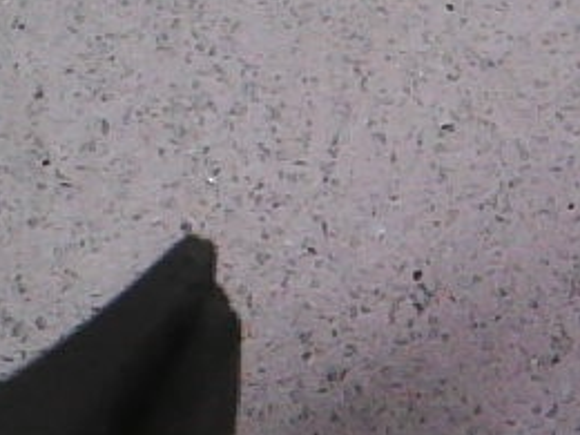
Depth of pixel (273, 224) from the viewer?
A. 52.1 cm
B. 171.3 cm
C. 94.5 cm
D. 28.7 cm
D
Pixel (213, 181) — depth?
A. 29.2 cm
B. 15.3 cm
A
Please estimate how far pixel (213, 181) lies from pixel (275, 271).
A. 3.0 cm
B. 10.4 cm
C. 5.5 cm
A
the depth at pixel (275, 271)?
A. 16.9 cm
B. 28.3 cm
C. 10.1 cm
B
